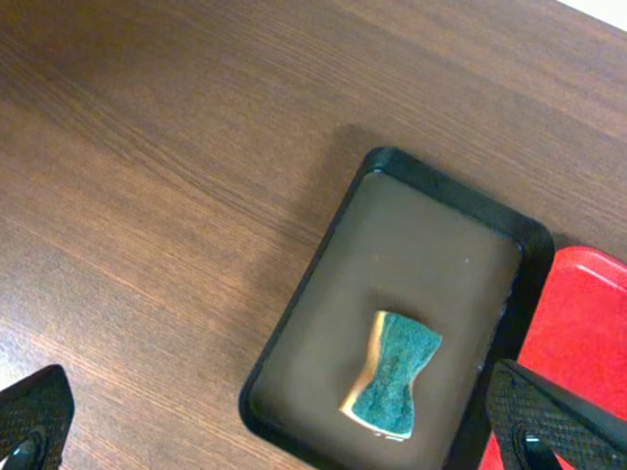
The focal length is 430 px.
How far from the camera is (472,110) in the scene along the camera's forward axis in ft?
1.536

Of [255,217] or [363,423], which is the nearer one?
[363,423]

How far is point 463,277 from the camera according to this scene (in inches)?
16.14

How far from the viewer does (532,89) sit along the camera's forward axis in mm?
487

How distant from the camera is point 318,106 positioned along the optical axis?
443 millimetres

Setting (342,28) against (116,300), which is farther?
(342,28)

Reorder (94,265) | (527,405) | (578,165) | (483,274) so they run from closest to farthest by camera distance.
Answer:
(527,405)
(94,265)
(483,274)
(578,165)

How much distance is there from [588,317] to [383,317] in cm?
20.8

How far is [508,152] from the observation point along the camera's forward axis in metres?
0.460

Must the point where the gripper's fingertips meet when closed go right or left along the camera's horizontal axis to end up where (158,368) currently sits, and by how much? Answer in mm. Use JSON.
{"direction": "left", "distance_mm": 125}

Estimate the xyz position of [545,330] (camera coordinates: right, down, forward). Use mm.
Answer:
(215, 89, 408)

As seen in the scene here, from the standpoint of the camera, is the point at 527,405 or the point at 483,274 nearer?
the point at 527,405

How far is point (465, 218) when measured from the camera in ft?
1.401

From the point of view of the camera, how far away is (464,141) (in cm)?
45.6

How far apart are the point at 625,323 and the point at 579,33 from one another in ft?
1.105

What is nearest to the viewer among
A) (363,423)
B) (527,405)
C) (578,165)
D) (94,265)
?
(527,405)

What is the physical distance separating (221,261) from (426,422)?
227mm

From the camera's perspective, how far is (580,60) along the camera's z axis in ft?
1.665

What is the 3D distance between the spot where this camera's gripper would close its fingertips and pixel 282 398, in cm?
28.4

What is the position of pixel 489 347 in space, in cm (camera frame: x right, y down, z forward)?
(15.8, 10.2, 39.3)

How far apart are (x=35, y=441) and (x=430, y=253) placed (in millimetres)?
373

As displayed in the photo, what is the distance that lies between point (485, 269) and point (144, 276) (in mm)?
318

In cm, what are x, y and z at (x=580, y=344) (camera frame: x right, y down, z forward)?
(24.8, 10.2, 41.0)

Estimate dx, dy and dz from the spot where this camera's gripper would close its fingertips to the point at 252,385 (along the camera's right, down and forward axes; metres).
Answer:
(-0.044, 0.094, 0.262)

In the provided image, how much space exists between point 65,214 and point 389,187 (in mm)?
309

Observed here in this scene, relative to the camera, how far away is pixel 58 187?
0.382 m

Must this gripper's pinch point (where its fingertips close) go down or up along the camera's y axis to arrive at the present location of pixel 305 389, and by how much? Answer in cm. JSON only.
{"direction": "down", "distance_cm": 9.8}
